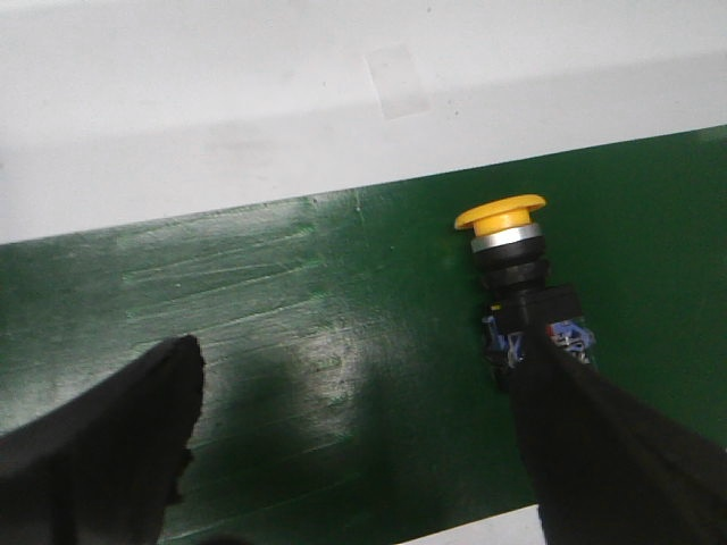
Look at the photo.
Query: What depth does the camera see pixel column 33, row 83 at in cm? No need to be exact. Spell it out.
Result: thirty-one centimetres
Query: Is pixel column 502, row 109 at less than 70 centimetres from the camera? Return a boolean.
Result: true
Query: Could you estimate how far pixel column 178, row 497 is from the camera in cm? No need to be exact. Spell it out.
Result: twenty-one centimetres
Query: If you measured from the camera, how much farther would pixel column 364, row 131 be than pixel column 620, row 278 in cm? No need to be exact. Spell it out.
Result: eight centimetres
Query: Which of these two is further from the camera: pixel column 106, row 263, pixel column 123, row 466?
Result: pixel column 106, row 263
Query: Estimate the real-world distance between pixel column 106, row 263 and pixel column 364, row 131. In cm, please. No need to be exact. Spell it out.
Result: sixteen centimetres
